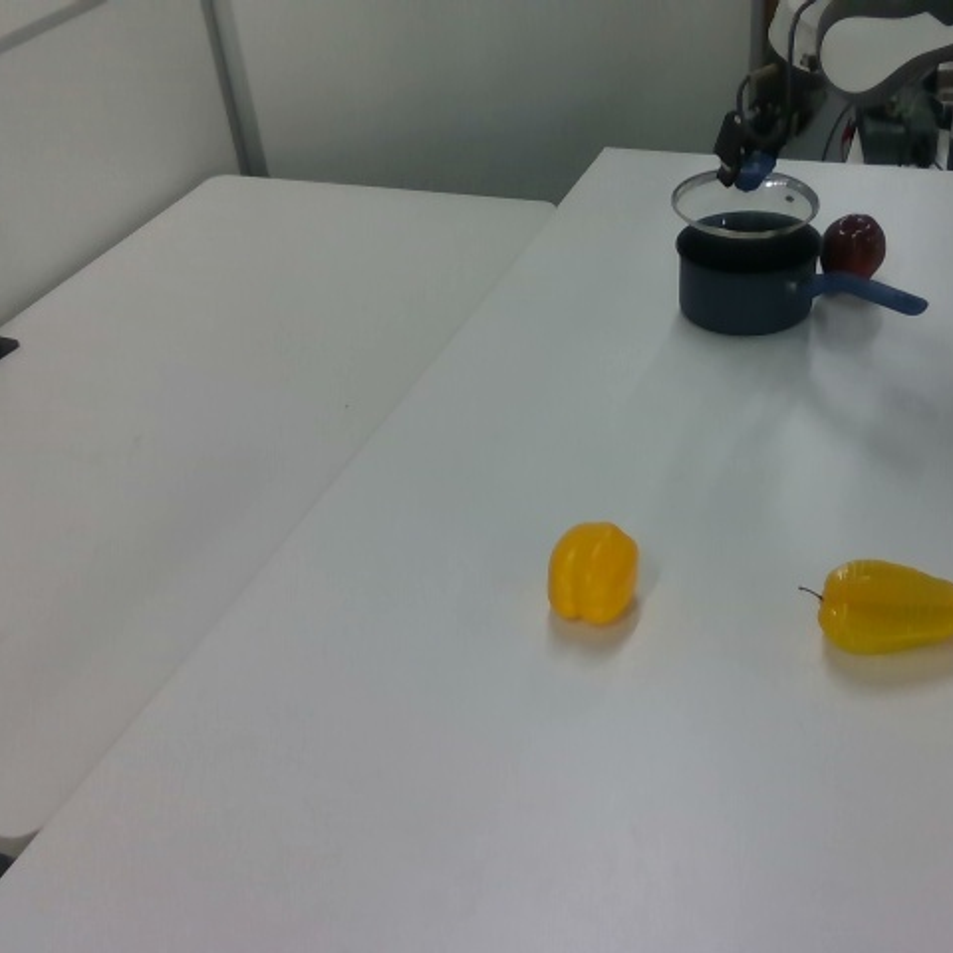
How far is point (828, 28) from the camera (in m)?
1.082
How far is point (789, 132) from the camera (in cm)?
134.1
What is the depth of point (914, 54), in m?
1.047
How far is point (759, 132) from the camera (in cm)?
131.1
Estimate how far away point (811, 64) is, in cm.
120.7
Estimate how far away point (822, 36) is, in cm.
109.1
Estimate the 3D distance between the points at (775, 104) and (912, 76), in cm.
22.2
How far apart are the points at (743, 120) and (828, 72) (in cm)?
19.0
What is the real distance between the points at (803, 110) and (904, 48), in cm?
22.9
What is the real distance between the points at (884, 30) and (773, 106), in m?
0.229
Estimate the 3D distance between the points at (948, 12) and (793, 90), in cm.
25.0
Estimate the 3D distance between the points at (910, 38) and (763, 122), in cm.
26.6
